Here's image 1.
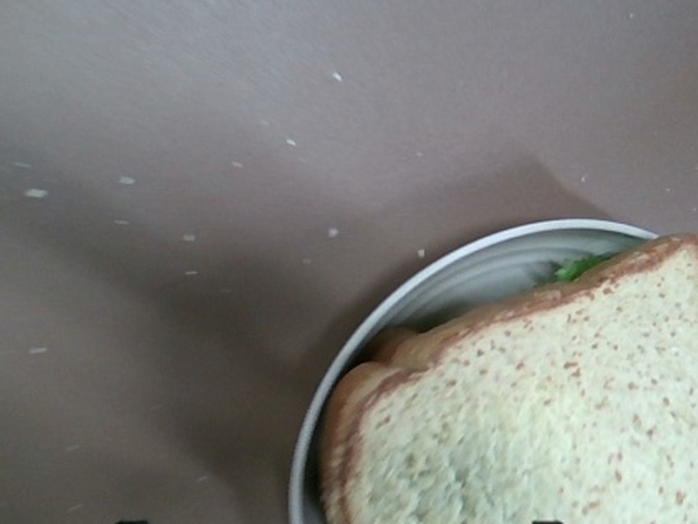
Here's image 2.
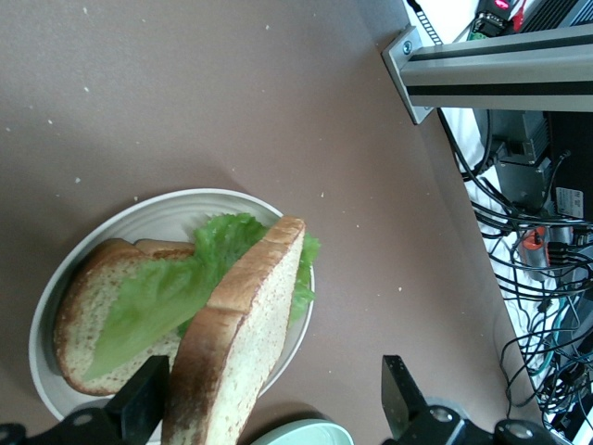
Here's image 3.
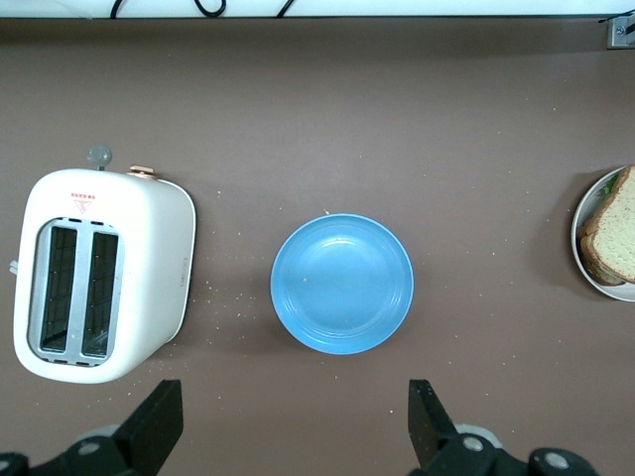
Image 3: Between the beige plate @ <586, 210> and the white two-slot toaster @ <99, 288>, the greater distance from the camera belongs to the beige plate.
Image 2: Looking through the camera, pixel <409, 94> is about 12.9 in away.
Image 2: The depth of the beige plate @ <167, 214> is 9.1 in.
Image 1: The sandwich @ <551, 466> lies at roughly 7.8 in from the camera.
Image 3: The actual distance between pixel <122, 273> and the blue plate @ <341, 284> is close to 11.2 in.
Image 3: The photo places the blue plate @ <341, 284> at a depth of 21.7 in.
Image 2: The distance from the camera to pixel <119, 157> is 8.7 in.
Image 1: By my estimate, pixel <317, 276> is 9.1 in from the camera.
